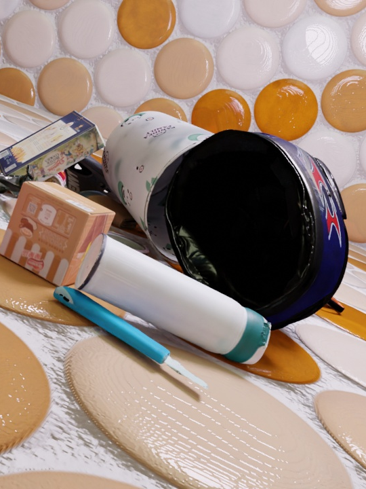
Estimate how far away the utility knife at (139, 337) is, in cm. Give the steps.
Opposite edges: (56, 288), (207, 385)
Physical span across the line of sight ≈ 18.1 cm
Apparent span = √((207 - 56)² + (385 - 288)²) = 179 px
Focal length ≈ 620 px
Distance = focal length × physical span / apparent span = 620 × 18.1 / 179 = 62.7 cm
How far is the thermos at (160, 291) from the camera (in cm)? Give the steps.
Opposite edges: (84, 256), (268, 344)
Physical span across the line of sight ≈ 22.6 cm
Apparent span = √((268 - 84)² + (344 - 256)²) = 204 px
Distance = focal length × physical span / apparent span = 620 × 22.6 / 204 = 68.7 cm
